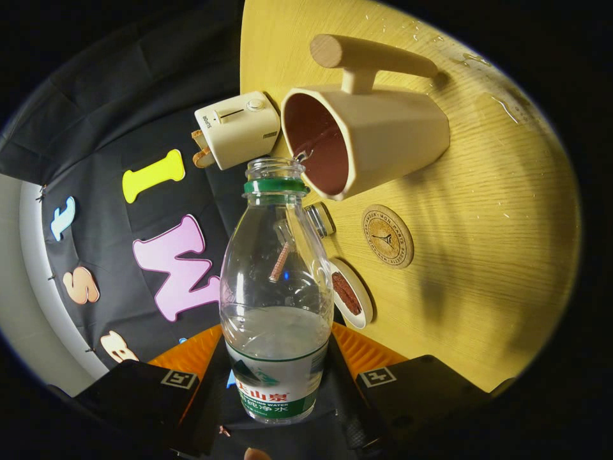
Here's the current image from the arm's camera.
From the lens, the spot at (209, 209) is about 62.3 cm away.
The distance between the camera and the spot at (347, 126) comes out to 7.6 cm.
The real-world distance between the spot at (443, 149) and the spot at (354, 127) is approximately 9.1 cm.
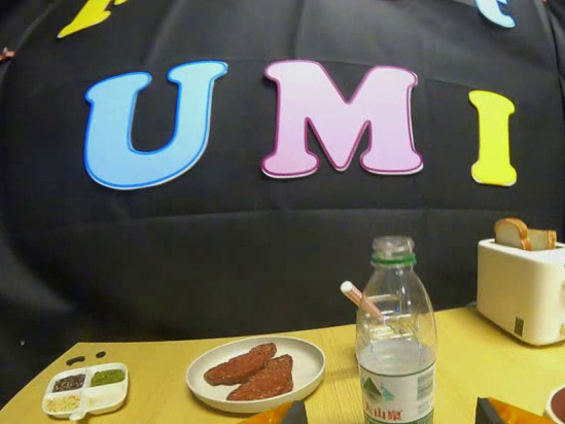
From the lens, the spot at (477, 50) is about 74.7 cm away.
The distance between the camera and the spot at (316, 65) comes out to 68.3 cm.
The real-world distance between the spot at (316, 65) and the spot at (420, 257) is approximately 54.3 cm.
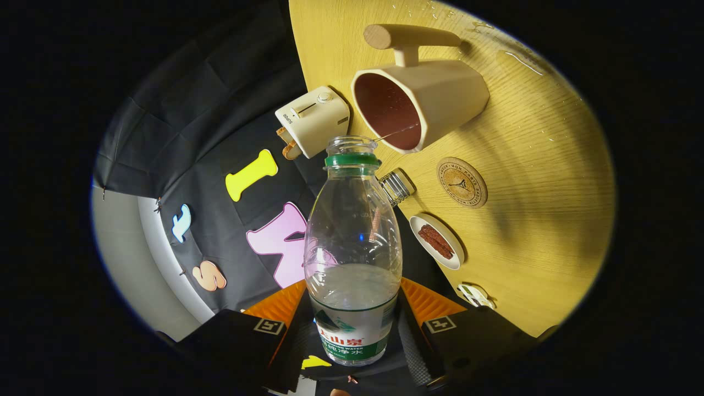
From the lens, the spot at (468, 114) is about 10.1 cm away.
The distance between the camera and the spot at (408, 232) comes out to 64.5 cm.
The real-world distance between the spot at (352, 279) and the spot at (449, 106) is approximately 13.0 cm.
